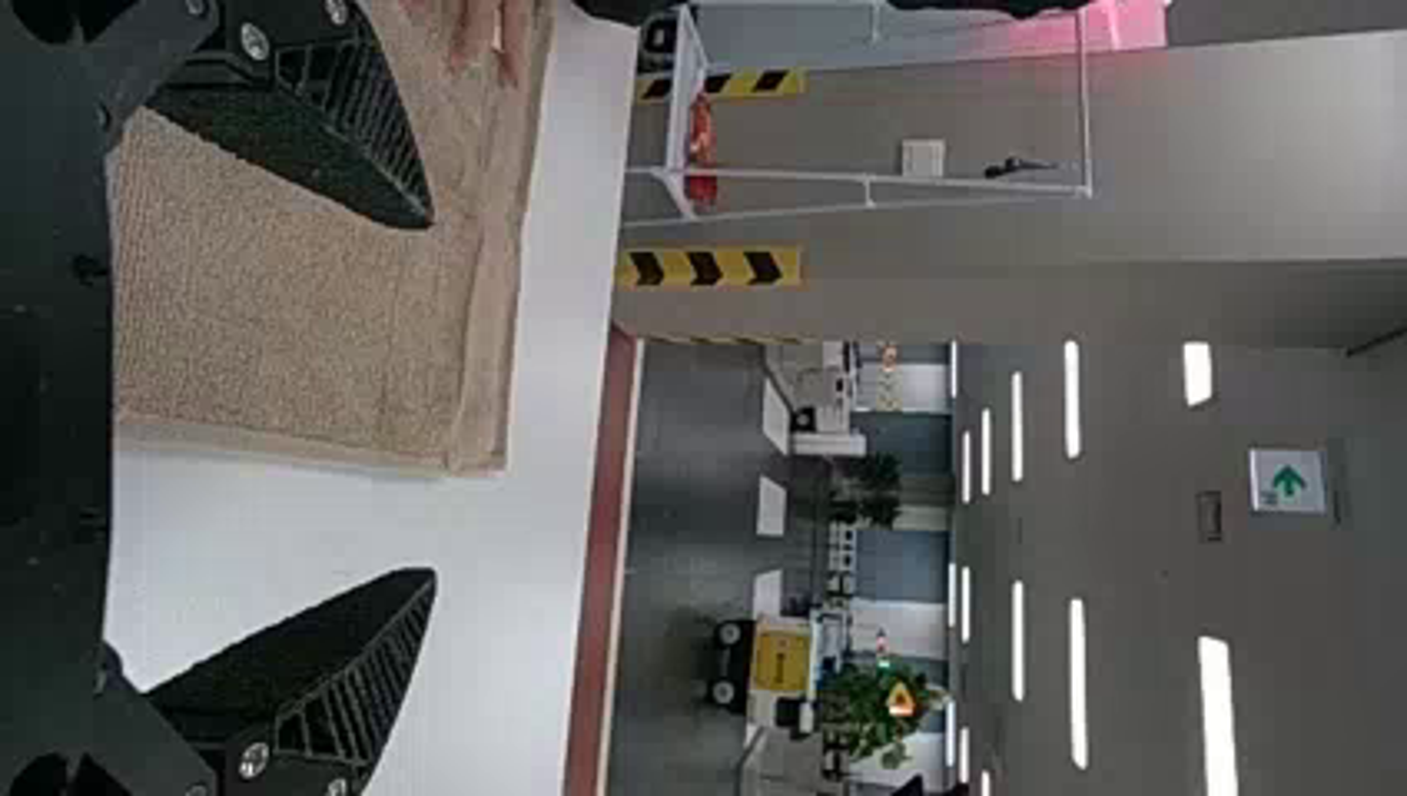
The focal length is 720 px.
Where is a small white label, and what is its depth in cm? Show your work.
Position in the image: (1285, 472)
Edges: (1289, 452), (1289, 512)
Size in pixels = 512 - 452 = 60 px
True size ≈ 21.9 cm
Distance from the camera = focal length · true size / size in pixels = 720 · 21.9 / 60 = 262.8 cm
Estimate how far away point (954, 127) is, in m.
2.201
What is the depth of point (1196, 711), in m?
3.661
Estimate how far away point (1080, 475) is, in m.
5.909
